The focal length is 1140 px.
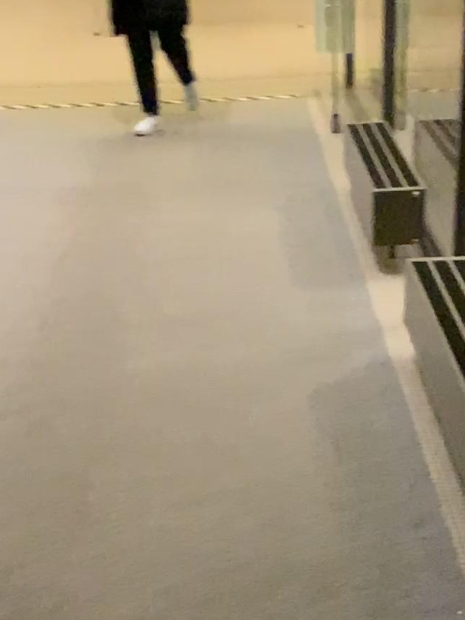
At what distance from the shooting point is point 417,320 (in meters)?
3.00

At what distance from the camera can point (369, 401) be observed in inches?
127

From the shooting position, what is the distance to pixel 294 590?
2387mm

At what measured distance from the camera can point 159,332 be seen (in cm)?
383

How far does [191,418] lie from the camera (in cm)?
321

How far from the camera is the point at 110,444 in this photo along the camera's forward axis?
122 inches

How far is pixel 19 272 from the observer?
14.6ft

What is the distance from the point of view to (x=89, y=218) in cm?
505
